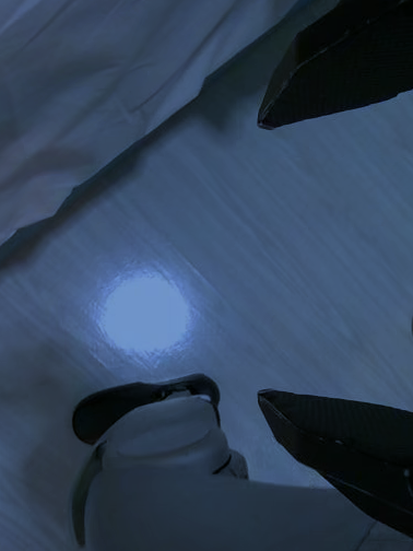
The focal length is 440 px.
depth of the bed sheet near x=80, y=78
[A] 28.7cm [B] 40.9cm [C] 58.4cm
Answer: A
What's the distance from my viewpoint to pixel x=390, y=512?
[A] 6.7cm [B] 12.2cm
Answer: A
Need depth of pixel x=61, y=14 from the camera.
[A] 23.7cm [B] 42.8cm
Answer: A
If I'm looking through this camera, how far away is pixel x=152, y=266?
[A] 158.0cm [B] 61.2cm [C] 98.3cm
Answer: B
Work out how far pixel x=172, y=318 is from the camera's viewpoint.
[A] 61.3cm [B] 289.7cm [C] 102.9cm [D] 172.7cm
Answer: A
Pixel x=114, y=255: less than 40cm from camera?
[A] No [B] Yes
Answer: A
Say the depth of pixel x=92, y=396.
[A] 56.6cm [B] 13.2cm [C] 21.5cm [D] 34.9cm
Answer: A
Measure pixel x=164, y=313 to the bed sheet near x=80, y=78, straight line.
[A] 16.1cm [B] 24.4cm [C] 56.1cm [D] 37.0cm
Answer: D
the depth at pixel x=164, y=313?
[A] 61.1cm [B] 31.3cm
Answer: A
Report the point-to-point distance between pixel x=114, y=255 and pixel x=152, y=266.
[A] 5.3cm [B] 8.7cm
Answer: A
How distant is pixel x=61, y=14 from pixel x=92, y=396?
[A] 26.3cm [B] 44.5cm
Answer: B
